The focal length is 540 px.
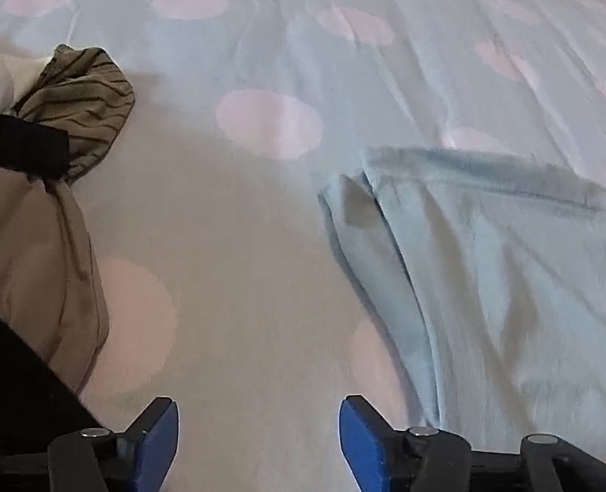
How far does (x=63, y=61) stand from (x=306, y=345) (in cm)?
24.5

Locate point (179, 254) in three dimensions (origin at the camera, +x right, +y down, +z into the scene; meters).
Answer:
(-0.063, 0.004, 0.271)

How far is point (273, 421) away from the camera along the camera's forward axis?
22.0cm

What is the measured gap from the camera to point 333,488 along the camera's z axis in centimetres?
20.4

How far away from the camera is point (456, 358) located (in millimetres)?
228

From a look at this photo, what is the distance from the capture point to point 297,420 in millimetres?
222

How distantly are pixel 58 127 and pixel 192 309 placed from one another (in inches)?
5.82

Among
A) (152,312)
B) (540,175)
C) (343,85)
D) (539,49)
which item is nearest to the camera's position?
(152,312)

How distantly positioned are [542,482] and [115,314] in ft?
0.685

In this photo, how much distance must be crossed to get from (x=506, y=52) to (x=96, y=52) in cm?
39.1

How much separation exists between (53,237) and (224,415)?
4.52 inches

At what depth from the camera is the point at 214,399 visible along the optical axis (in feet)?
0.730

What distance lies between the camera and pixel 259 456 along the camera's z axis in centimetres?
20.9

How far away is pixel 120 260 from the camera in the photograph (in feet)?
0.863

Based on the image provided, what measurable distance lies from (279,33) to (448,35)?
0.576ft

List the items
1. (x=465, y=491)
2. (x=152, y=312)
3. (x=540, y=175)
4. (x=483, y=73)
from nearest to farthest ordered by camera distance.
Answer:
(x=465, y=491)
(x=152, y=312)
(x=540, y=175)
(x=483, y=73)

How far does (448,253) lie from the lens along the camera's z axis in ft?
0.910

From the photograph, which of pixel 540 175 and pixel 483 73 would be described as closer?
pixel 540 175

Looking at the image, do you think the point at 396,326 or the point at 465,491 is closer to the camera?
the point at 465,491

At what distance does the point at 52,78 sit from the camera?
31.7 centimetres

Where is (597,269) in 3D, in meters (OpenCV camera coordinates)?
(0.185, 0.012, 0.304)

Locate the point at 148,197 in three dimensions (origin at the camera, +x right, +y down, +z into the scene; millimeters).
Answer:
(-86, -28, 294)

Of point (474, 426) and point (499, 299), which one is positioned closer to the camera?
point (474, 426)
